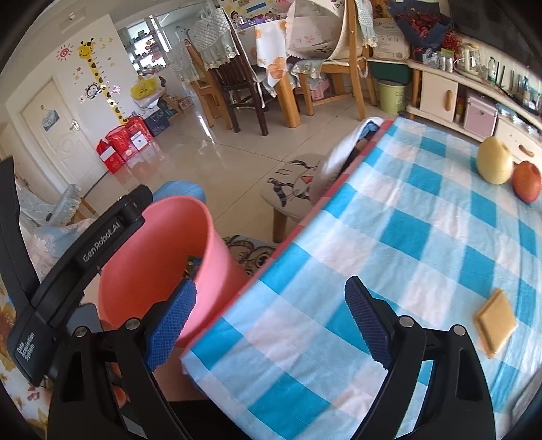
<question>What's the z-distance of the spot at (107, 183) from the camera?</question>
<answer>2.052 m</answer>
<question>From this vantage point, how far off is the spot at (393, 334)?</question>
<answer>0.064 m</answer>
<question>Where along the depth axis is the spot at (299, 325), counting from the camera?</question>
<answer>0.184 m</answer>
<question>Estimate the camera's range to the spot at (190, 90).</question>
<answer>1.594 m</answer>
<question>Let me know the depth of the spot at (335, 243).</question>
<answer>0.228 m</answer>
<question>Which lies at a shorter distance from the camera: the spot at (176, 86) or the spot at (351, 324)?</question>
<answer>the spot at (351, 324)</answer>
